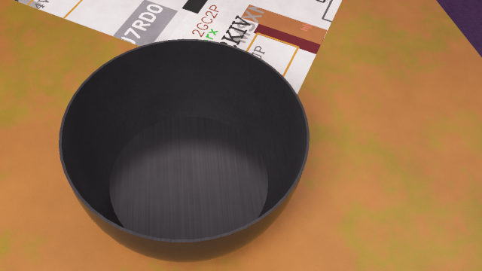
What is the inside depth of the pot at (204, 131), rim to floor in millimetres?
62
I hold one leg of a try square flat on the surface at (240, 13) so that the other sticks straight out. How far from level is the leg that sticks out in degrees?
90
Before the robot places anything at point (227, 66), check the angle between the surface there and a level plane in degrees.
85
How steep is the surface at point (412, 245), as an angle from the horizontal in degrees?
0
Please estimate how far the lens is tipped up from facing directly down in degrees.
35
